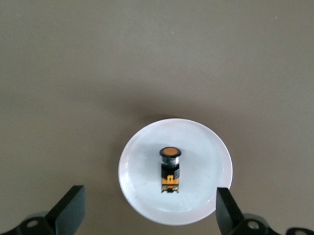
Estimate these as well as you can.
What's the distance to pixel (53, 95) from the camera position in cm?
37.3cm
How far from the camera would you say pixel (220, 137) is in cm?
37.1cm
Can you tell how far the switch near (171, 169) is from the camera in cm?
35.0cm
what is distance of pixel (250, 84) to the camera
Answer in cm.
35.1cm
How far from the camera would you say pixel (239, 212) is in cm?
11.7cm
Pixel (235, 133) is less than 50cm from camera, true?
yep
how far away is pixel (189, 103) from the camera in this shot
Answer in cm.
36.2cm
camera to pixel (296, 24) distance pls
Answer in cm.
32.9cm
